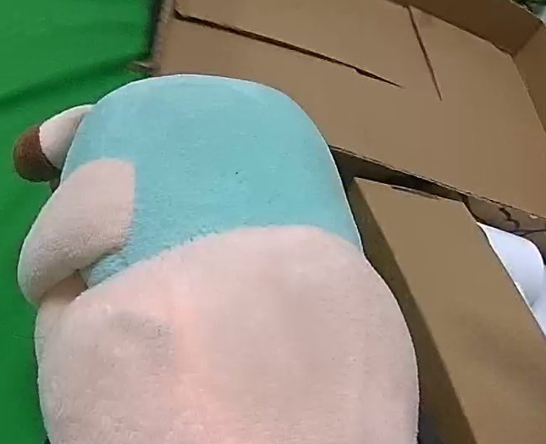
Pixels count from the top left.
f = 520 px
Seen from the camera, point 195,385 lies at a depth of 88 mm.
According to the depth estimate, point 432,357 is 198 mm from the camera.
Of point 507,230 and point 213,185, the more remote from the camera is point 507,230.
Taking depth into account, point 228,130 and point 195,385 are 61 mm apart.
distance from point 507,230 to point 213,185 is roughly 288 mm
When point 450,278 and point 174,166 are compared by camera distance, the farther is point 450,278.
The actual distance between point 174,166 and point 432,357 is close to 138 mm.
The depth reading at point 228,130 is 123 mm.
